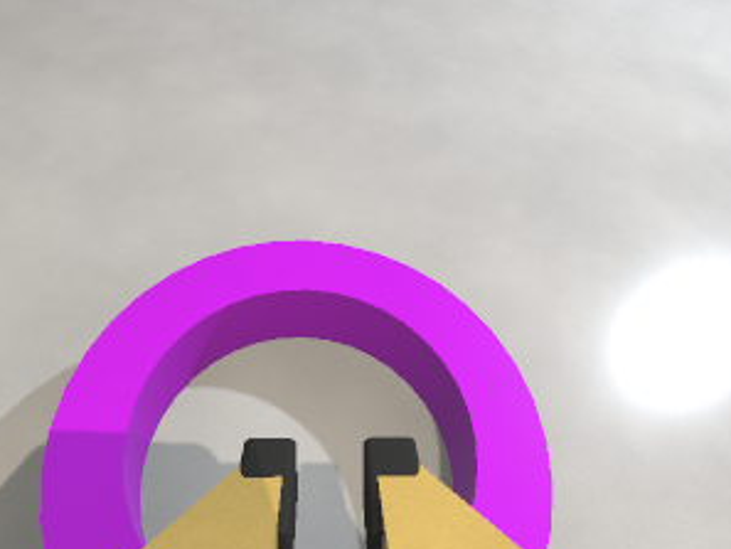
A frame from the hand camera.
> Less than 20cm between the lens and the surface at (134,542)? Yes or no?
yes
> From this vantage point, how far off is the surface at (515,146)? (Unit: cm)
24.5cm
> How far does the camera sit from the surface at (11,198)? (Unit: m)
0.203m
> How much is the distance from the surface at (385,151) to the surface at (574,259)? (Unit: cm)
7.5cm
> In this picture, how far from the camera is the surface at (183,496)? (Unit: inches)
6.2in
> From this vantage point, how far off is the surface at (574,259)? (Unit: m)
0.216m
